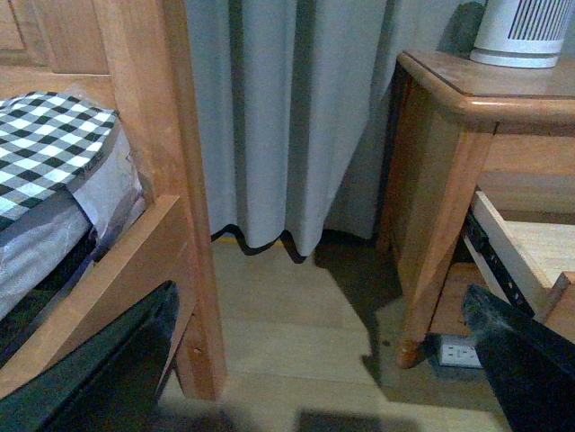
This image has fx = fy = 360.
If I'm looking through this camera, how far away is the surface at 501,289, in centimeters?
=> 37 cm.
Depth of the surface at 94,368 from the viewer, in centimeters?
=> 7 cm.
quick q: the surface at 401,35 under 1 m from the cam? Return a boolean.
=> True
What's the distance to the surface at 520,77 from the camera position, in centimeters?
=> 49 cm.
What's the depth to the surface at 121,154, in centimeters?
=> 33 cm.
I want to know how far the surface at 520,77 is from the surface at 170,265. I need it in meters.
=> 0.52 m.
